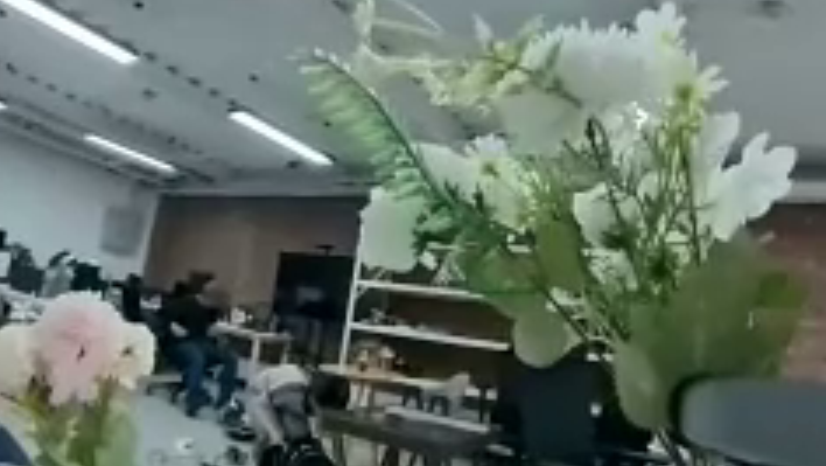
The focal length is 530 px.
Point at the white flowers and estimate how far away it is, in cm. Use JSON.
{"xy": [589, 176], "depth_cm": 23.4}
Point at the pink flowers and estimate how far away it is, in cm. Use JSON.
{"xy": [61, 373], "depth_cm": 31.6}
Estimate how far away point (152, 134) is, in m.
5.063
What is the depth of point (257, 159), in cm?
522.7
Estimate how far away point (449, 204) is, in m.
0.229
